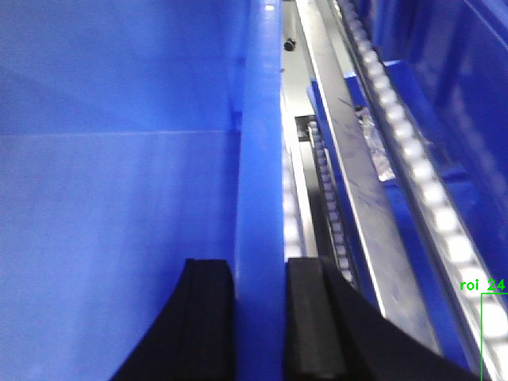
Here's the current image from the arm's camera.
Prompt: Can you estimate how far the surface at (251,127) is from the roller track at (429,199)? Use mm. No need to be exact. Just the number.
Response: 336

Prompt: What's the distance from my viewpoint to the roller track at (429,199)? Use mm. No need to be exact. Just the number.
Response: 403

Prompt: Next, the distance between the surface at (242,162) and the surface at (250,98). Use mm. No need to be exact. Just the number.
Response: 32

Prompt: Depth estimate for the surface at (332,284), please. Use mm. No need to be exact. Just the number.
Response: 95

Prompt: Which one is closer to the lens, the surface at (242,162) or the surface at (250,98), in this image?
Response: surface at (242,162)

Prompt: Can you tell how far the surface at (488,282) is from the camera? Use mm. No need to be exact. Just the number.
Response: 333

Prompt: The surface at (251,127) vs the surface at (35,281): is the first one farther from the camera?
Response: no

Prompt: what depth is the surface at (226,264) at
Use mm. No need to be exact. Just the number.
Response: 105

